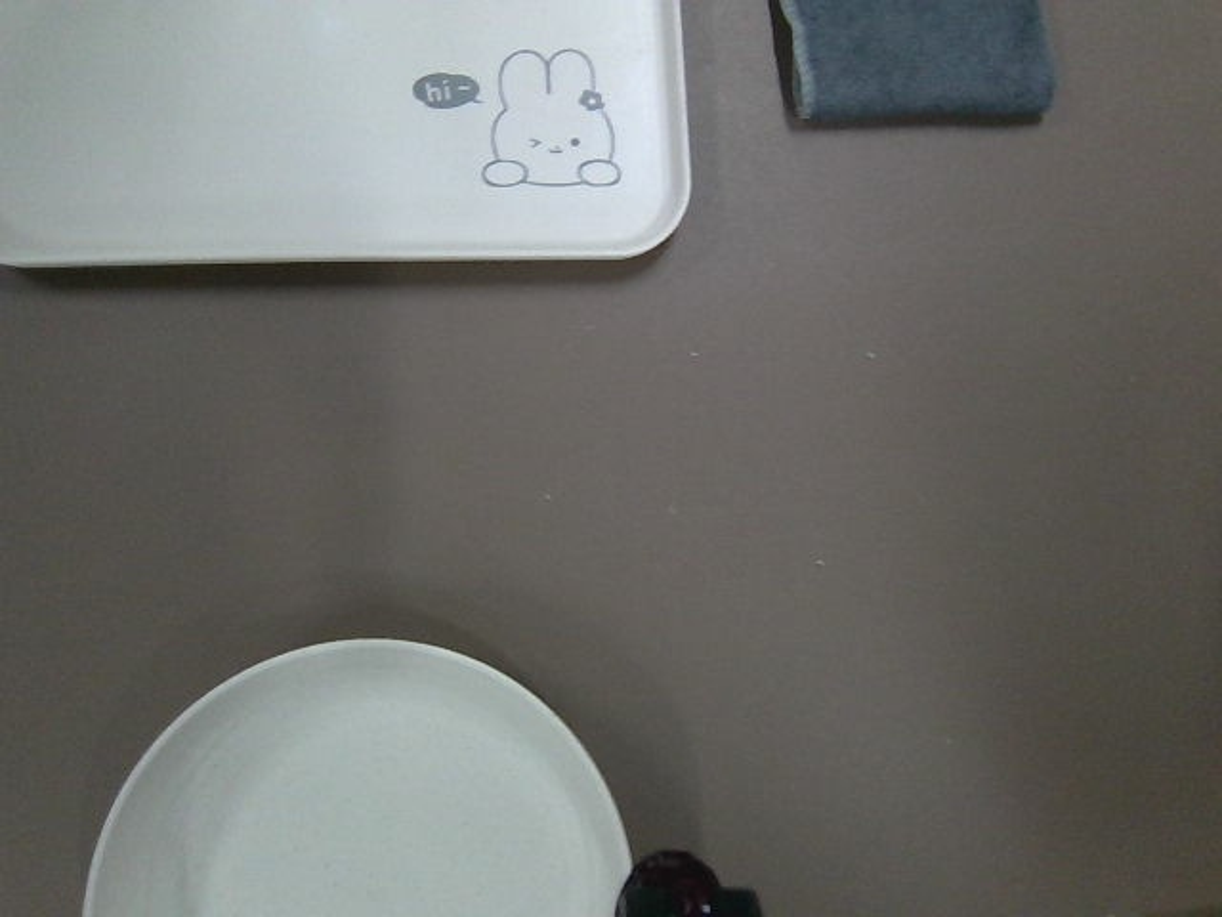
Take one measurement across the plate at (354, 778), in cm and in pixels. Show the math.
Actual span ~ 17.0 cm
Edges: (128, 778), (600, 778)
Apparent span = 600 - 128 = 472 px
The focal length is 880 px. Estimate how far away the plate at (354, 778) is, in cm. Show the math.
Distance = focal length * actual span / apparent span = 880 * 17.0 / 472 = 31.7 cm
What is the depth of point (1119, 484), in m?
0.393
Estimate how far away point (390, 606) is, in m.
0.360
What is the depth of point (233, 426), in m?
0.362
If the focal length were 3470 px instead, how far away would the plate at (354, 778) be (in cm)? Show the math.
Distance = focal length * actual span / apparent span = 3470 * 17.0 / 472 = 125.0 cm
